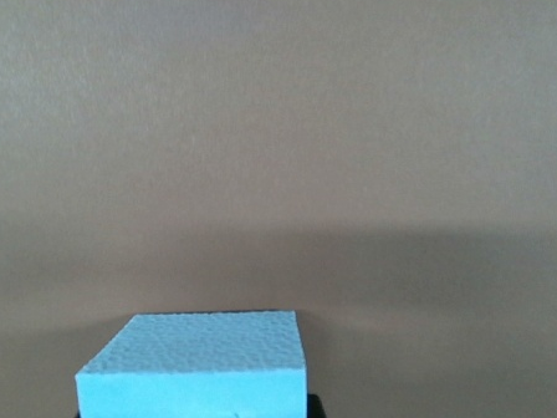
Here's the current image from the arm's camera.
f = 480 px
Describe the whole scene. A plain, brownish-grey surface with a slight sheen fills most of the view, with a soft darker band across its lower part. At the bottom, left of centre, is a light blue block with a textured top, cut off by the edge of the photo. Small dark parts show beside it.
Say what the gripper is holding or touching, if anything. No jaws are clearly visible, so it isn't clear whether the light blue, foam-like block at the bottom edge is being held or is part of the gripper.
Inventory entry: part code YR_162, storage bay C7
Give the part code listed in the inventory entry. The part code is YR_162.
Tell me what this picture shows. It shows a light blue, foam-like block at the bottom edge in front of a plain, brownish-grey surface.
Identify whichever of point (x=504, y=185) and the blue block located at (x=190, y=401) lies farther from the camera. Point (x=504, y=185), by depth.
